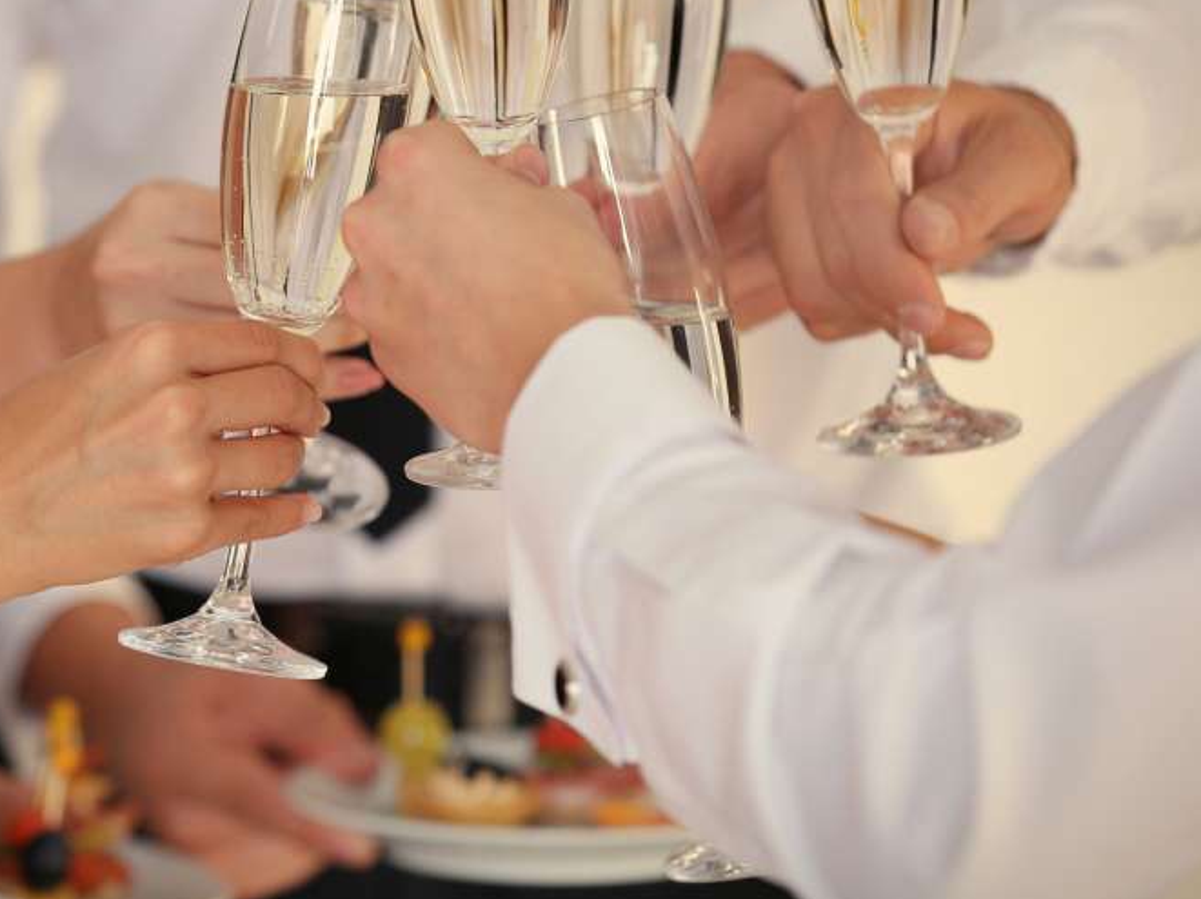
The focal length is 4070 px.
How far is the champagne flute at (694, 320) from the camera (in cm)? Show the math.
Endpoints: (605, 94), (739, 876)
Real span ≈ 22.8 cm
Apparent span = √((739 - 605)² + (876 - 94)²) = 793 px
Depth = focal length · real span / apparent span = 4070 · 22.8 / 793 = 117.0 cm
